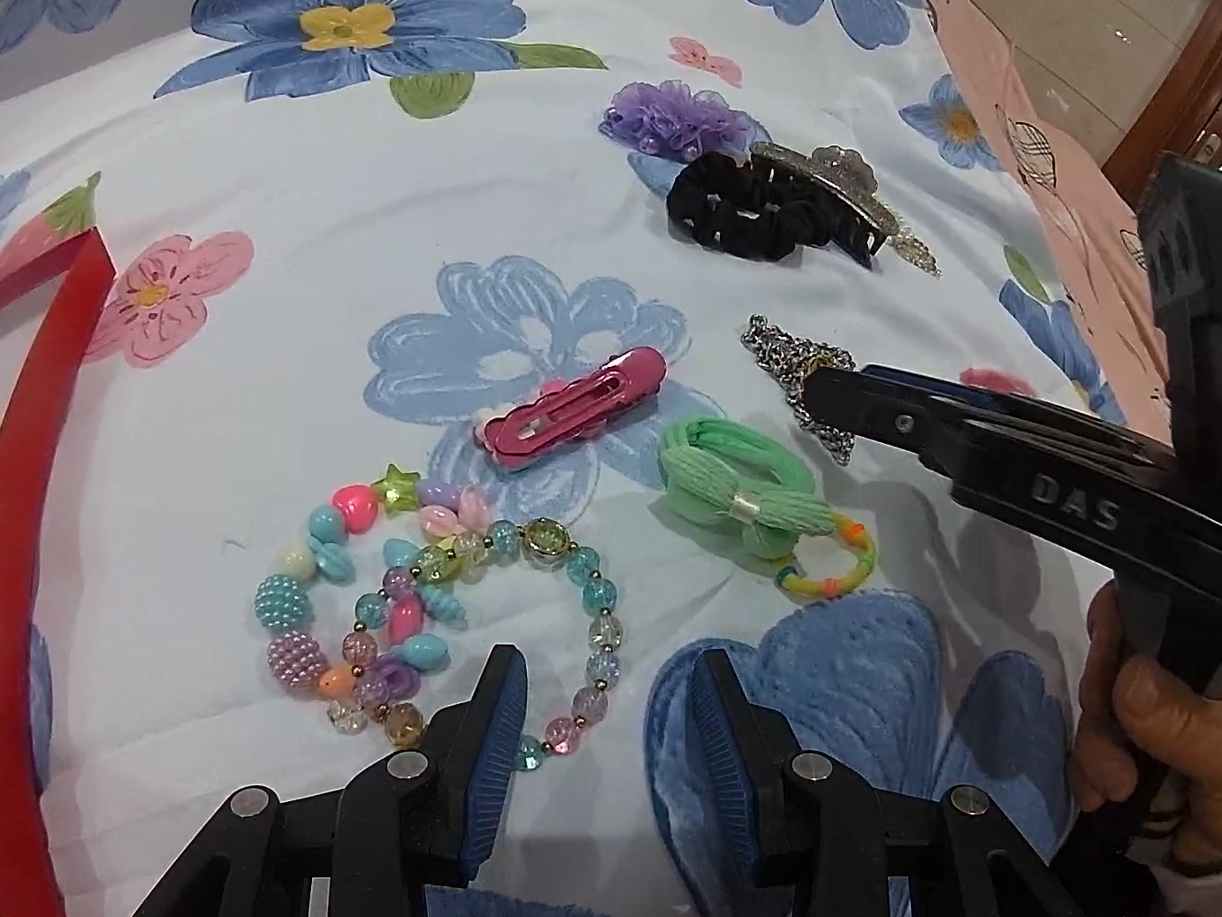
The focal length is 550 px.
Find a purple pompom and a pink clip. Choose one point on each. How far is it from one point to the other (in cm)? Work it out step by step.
Purple pompom: pixel (666, 120), depth ≈ 23.7 cm
Pink clip: pixel (572, 412), depth ≈ 15.1 cm
Offset across the image ≈ 19.4 cm
Depth offset = 23.7 - 15.1 = 8.6 cm
Total distance = √(offset across the image² + depth offset²) = √(19.4² + 8.6²) = 21.2 cm
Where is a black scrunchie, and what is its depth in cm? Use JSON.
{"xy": [739, 212], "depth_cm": 21.0}
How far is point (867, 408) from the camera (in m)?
0.138
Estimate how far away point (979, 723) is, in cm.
13.2
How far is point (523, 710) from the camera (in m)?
0.109
